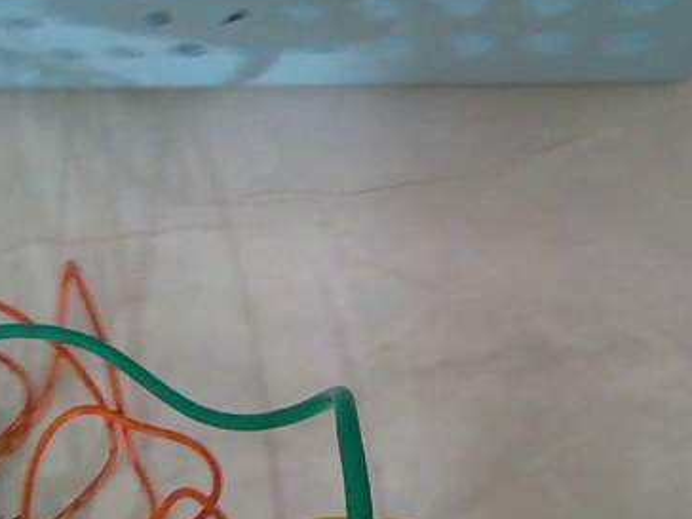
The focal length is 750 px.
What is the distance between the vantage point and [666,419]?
142mm

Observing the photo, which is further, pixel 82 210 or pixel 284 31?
pixel 82 210

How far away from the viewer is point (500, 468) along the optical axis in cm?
14.7

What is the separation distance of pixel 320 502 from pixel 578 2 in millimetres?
108

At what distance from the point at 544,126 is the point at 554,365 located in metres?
0.051

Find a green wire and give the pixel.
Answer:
(132,371)

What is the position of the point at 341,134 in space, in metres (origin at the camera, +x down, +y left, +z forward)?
(-0.029, 0.001, 0.172)

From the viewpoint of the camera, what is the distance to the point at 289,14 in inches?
5.35

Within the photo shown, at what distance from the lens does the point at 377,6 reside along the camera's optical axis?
13.0 cm

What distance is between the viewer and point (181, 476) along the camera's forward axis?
0.537 ft

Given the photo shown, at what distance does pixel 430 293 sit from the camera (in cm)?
15.9

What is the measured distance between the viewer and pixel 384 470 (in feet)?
0.502

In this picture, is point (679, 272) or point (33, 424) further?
point (33, 424)

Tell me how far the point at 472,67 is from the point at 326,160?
0.039 m

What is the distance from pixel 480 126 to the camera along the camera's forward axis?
0.536 feet

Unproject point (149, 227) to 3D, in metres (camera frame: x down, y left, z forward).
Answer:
(-0.008, 0.047, 0.179)

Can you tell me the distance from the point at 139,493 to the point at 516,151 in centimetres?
11.2

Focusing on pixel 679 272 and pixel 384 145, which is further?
pixel 384 145
